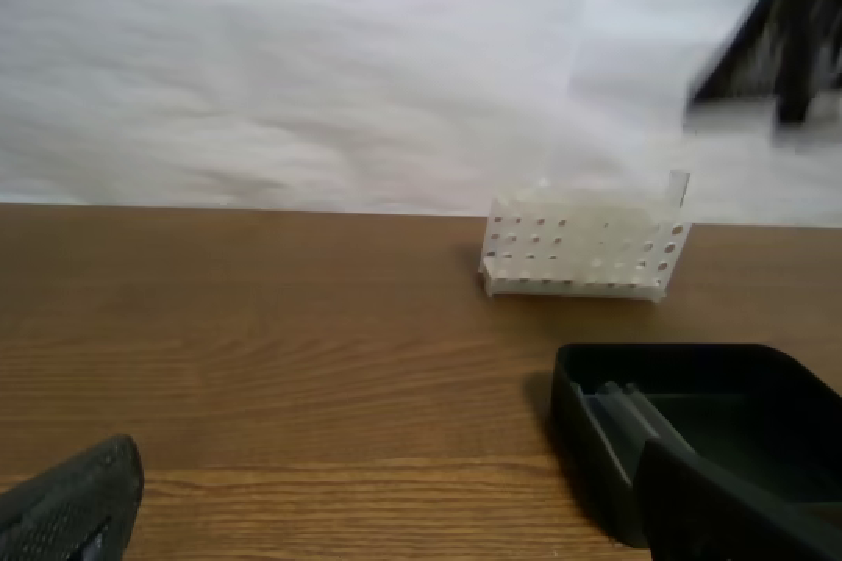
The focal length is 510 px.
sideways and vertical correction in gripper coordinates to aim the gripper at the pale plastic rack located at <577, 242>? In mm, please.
You'd move 170 mm right and 104 mm down.
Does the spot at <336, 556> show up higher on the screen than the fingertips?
No.
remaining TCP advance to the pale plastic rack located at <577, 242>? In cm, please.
About 38 cm.
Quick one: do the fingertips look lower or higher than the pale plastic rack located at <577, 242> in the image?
The fingertips are lower in the image.
